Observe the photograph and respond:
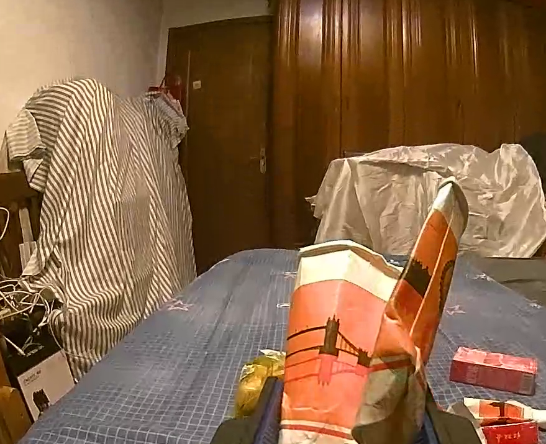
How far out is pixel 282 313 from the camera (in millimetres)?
752

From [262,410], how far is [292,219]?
2.157 metres

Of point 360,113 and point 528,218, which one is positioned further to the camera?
point 360,113

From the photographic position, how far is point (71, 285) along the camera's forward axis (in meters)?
1.211

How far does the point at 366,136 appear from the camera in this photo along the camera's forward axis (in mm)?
2163

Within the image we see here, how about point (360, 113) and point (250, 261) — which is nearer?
point (250, 261)

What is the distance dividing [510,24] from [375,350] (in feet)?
9.174

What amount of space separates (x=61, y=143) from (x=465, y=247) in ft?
5.841

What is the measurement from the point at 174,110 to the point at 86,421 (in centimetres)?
248.7

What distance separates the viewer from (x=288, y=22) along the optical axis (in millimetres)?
2170

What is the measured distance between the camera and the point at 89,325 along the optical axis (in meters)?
1.142

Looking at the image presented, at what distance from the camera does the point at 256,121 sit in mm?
2731

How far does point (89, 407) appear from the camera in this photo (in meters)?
0.414

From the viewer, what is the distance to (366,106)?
7.058ft

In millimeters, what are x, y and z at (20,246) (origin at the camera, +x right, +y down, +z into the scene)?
(-990, 35, 1249)

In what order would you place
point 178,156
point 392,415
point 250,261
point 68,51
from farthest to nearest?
1. point 178,156
2. point 68,51
3. point 250,261
4. point 392,415

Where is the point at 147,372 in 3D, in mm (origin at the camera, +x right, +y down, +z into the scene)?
(-195, 212, 516)

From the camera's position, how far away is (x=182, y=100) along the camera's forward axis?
2796mm

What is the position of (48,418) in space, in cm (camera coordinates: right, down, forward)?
(-30.2, 22.4, 38.0)

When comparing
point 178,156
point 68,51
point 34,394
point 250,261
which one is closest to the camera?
point 34,394

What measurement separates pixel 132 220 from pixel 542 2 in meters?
2.925

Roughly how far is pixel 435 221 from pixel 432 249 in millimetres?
10

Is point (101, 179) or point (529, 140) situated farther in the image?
point (529, 140)
